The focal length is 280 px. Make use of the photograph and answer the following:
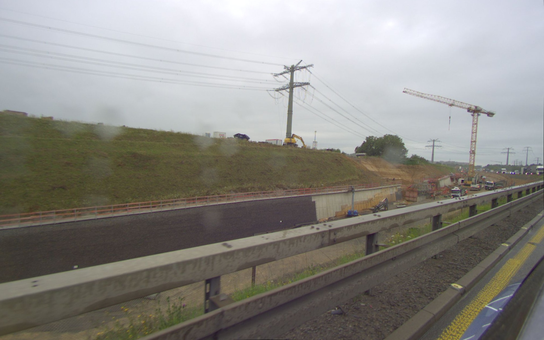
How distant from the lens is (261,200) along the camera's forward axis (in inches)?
1947

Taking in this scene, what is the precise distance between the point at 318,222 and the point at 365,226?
1211 centimetres

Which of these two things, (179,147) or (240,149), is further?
(240,149)

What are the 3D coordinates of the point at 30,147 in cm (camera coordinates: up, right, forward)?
(268, -3435, 4060)

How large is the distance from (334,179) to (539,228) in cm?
6591

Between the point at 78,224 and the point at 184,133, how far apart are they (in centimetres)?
3413

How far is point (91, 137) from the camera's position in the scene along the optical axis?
166 feet

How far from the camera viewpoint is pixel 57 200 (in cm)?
3503

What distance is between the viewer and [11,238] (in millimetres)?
29075

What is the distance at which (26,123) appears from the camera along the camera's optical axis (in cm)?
4713

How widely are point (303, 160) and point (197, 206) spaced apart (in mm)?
37601

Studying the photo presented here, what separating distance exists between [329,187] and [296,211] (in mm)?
15814

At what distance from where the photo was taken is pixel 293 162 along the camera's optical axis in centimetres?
6962

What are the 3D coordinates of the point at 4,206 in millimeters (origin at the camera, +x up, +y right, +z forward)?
(-4285, -29797, 31749)

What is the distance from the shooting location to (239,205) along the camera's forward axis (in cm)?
4650

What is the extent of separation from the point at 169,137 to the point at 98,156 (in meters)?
17.3

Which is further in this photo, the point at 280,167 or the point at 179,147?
the point at 280,167

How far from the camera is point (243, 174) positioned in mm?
55885

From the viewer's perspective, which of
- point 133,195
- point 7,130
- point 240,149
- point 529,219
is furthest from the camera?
point 240,149

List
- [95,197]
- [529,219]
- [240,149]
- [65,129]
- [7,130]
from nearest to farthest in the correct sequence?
[529,219], [95,197], [7,130], [65,129], [240,149]

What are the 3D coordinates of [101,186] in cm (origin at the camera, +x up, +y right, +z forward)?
(-265, -2335, 3947)

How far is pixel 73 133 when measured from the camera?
4967 centimetres

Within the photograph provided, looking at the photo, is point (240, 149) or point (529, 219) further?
point (240, 149)
